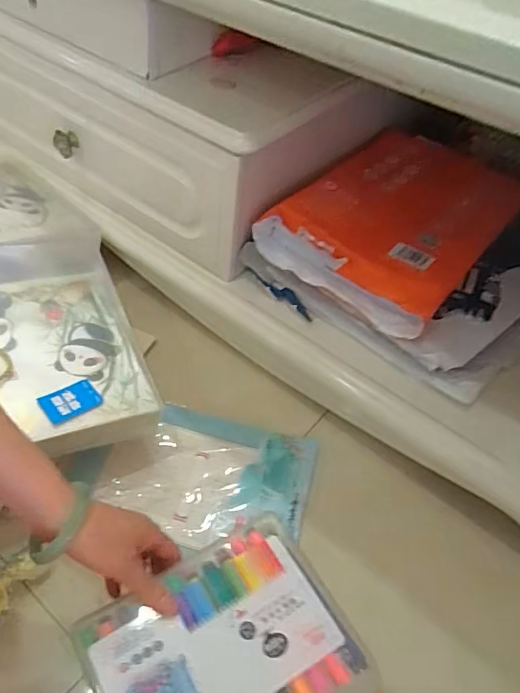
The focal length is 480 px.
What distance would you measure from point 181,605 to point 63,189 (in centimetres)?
64.5

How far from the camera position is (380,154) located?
2.338ft

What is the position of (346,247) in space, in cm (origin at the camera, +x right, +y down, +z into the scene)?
(9.4, -10.8, 57.4)

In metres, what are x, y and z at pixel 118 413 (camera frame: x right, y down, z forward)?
(-0.154, 0.074, 0.504)

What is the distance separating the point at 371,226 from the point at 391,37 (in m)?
0.267

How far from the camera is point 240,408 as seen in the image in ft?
2.176

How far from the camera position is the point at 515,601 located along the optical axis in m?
0.516

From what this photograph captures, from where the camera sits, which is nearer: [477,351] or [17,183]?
[477,351]

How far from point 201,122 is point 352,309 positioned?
25.7 cm

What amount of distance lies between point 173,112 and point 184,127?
0.020 m

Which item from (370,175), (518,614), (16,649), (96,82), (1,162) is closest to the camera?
(16,649)

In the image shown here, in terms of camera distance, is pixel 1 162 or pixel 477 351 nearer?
pixel 477 351

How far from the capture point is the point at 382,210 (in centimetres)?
63.6

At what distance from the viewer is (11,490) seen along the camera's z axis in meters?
0.317

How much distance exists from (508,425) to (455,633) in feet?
0.739

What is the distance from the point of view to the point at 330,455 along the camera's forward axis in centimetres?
62.3

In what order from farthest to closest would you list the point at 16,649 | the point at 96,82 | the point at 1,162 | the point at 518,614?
the point at 1,162
the point at 96,82
the point at 518,614
the point at 16,649

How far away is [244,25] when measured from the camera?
16.89 inches

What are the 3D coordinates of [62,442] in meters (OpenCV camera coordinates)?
(-0.204, 0.099, 0.470)

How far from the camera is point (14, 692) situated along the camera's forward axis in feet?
1.340

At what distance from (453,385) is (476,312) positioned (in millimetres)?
101

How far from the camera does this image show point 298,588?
37.9 cm

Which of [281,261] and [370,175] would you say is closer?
[281,261]
